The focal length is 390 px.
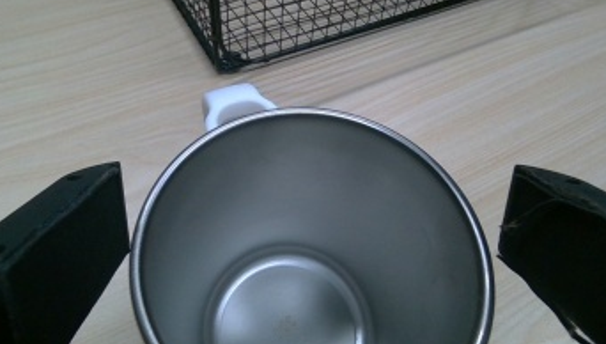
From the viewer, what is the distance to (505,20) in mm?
339

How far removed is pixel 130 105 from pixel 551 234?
0.24 m

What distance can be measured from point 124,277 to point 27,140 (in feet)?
0.38

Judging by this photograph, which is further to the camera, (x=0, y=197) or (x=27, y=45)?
(x=27, y=45)

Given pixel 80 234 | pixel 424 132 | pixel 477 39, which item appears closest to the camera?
pixel 80 234

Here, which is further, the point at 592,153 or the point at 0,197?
the point at 592,153

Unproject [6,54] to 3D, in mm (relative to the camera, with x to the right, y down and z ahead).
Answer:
(-223, -88, 269)

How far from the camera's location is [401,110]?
0.874ft

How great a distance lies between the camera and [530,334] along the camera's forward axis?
188 mm

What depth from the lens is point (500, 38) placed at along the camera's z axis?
1.061ft

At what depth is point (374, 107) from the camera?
267 mm

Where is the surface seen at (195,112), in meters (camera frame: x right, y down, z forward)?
(-0.072, -0.040, 0.251)

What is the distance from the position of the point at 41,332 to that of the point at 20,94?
0.830 feet

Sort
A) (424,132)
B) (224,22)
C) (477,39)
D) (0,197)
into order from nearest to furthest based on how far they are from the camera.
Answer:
(0,197) < (424,132) < (224,22) < (477,39)

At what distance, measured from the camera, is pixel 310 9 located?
1.061 feet

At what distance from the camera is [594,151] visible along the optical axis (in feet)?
0.85

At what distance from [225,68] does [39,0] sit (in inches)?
7.50

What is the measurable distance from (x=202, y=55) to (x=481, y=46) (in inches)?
8.72

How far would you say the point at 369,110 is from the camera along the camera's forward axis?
0.866 feet

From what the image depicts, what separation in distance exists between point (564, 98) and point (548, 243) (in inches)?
10.24

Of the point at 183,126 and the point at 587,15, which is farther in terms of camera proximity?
the point at 587,15

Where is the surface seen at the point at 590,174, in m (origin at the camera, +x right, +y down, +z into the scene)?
(0.178, 0.001, 0.249)

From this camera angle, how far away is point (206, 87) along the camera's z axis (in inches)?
10.41
